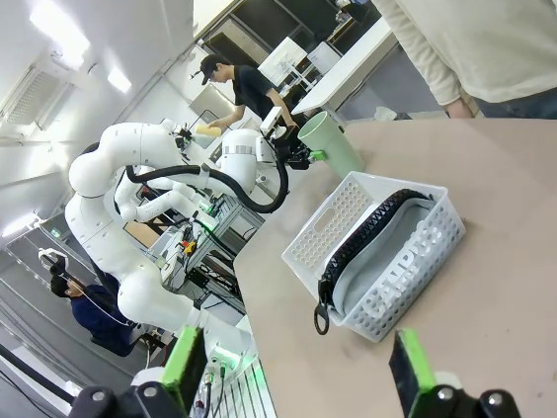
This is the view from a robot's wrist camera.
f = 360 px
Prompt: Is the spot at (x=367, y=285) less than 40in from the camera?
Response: yep

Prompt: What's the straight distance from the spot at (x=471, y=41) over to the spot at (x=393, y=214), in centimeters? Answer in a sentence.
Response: Between the spot at (x=471, y=41) and the spot at (x=393, y=214), the distance is 33.4cm.

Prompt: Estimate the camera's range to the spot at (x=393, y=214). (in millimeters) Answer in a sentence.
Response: Along the camera's viewing axis, the spot at (x=393, y=214) is 435mm out.

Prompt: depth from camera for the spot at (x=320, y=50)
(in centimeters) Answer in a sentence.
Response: In camera coordinates, the spot at (x=320, y=50) has a depth of 485.6cm.

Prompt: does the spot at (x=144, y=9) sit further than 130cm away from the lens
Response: yep

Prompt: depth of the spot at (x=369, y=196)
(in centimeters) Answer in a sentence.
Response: The range from the camera to the spot at (x=369, y=196) is 67.6cm.

